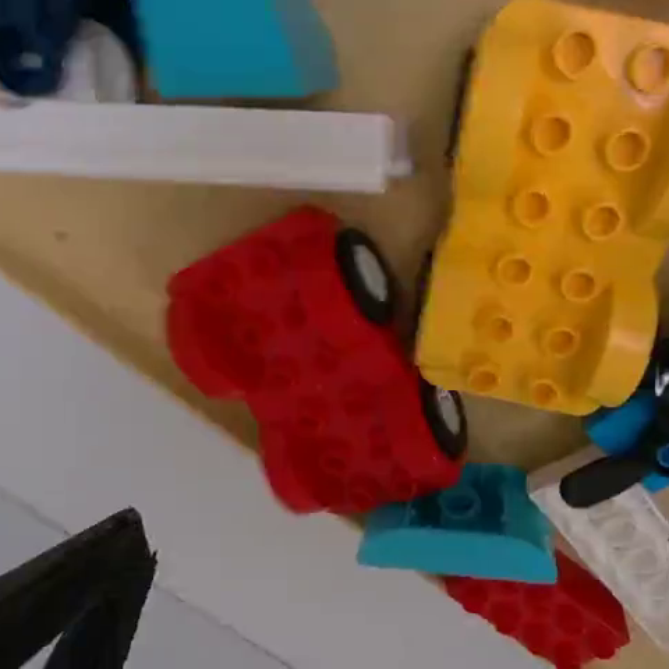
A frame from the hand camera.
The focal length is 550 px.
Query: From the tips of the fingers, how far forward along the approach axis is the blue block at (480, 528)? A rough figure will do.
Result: About 0.05m.
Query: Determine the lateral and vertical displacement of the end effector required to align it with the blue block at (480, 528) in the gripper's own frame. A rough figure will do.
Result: 0.02m to the right, 0.05m down.
